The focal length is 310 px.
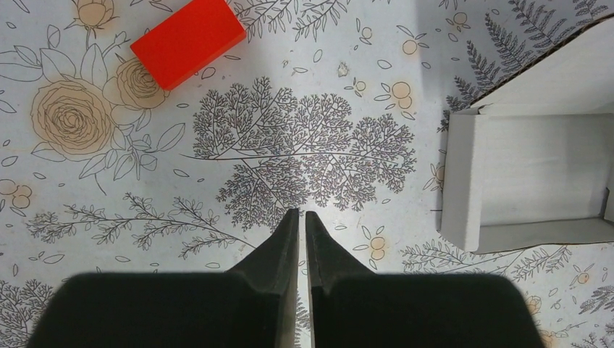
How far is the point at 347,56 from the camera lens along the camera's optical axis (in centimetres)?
17.3

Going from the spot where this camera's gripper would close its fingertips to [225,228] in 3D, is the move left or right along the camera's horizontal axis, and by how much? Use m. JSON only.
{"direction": "left", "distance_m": 0.047}

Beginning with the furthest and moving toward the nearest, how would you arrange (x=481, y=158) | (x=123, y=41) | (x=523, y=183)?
(x=523, y=183), (x=481, y=158), (x=123, y=41)

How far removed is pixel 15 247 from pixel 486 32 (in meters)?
0.29

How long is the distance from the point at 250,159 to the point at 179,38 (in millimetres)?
70

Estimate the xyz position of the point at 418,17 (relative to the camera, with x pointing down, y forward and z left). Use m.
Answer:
(-0.090, 0.174, -0.062)

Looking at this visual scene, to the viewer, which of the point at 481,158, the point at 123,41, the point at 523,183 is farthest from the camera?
the point at 523,183

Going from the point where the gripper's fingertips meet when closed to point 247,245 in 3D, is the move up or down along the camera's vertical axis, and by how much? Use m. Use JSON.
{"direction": "down", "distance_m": 0.023}

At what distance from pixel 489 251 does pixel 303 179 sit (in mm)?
137

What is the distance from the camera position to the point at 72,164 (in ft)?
0.54

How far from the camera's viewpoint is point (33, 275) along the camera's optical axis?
0.575 ft

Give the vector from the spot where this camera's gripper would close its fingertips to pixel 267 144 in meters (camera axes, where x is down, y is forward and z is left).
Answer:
(-0.037, 0.029, 0.021)

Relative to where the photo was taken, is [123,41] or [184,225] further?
[184,225]

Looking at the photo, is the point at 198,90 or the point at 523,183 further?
the point at 523,183

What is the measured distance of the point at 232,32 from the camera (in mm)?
151

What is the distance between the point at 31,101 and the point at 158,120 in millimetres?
61

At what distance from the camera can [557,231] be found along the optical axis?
0.22 metres

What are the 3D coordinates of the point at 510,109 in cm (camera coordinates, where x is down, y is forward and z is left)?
(-4.2, 18.8, -12.3)

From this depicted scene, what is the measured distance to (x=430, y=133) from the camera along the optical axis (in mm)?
191

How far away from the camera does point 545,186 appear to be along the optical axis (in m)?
0.21

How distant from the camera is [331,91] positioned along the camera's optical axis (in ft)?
0.58

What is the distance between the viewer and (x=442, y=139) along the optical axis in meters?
0.19

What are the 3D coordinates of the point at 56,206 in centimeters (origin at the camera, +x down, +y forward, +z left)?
(1.6, 16.9, 13.9)

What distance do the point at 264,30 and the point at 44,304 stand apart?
0.20 m

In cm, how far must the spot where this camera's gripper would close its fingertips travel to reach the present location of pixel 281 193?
4.0

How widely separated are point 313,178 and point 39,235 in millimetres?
156
